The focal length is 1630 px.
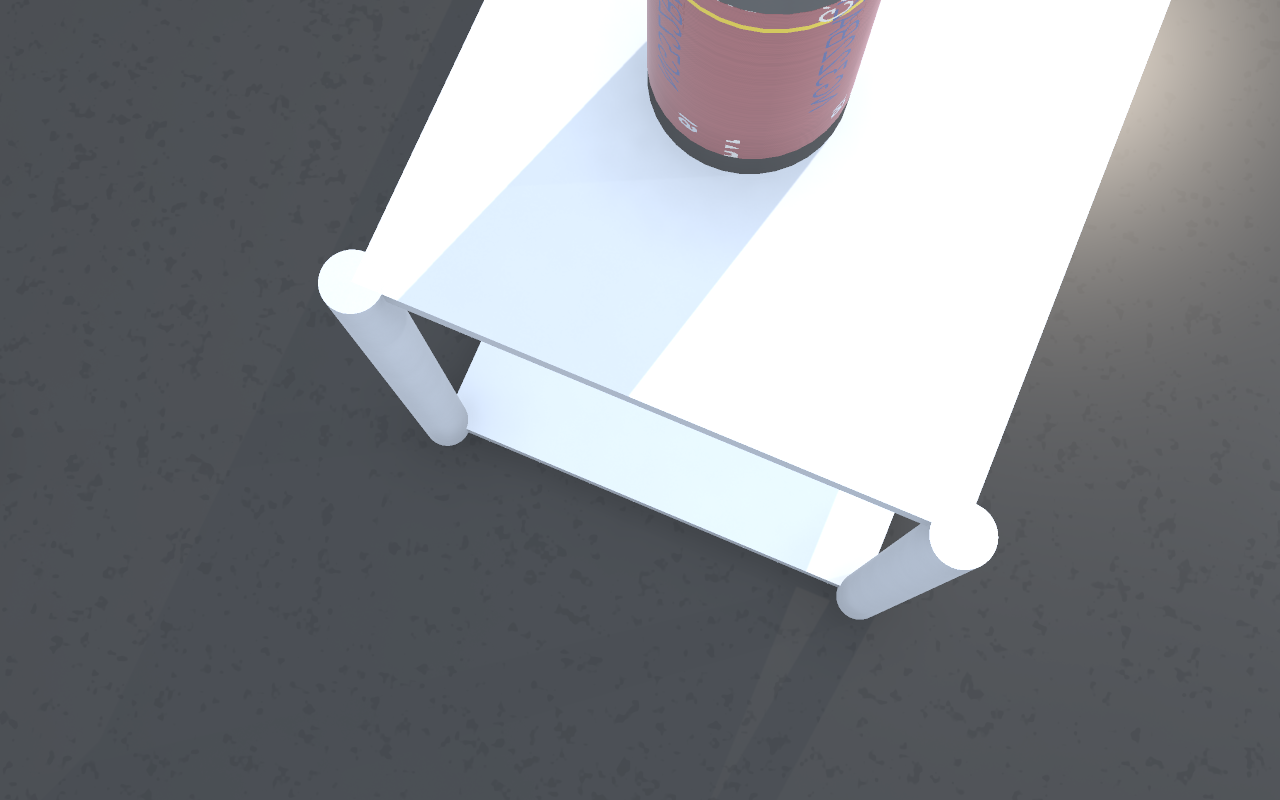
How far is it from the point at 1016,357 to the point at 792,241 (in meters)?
0.081

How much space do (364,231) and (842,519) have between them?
27.3cm

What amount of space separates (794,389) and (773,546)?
251 millimetres

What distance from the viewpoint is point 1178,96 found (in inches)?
32.11

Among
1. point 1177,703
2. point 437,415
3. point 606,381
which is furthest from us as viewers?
point 1177,703

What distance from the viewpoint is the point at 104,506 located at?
779 millimetres

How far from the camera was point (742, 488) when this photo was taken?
2.522 feet

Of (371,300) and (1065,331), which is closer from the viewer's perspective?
(371,300)

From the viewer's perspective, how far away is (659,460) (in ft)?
2.531

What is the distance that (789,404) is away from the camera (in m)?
0.522

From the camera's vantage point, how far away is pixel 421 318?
0.796m

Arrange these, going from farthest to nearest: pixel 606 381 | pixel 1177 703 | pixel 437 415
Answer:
pixel 1177 703 → pixel 437 415 → pixel 606 381

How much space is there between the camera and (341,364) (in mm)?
791

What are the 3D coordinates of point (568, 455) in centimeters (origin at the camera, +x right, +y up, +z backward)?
(-3.4, -2.6, -77.2)

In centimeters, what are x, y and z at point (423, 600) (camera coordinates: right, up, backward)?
(-10.2, -9.5, -76.9)

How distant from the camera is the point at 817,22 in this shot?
42.4 centimetres

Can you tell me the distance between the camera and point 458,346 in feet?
2.601

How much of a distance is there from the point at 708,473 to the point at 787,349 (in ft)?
0.822

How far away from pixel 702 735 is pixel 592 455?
0.140 metres

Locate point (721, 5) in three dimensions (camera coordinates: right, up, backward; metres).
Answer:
(0.021, 0.101, -0.417)

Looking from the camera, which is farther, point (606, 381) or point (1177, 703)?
point (1177, 703)

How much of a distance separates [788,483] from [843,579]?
5.2cm
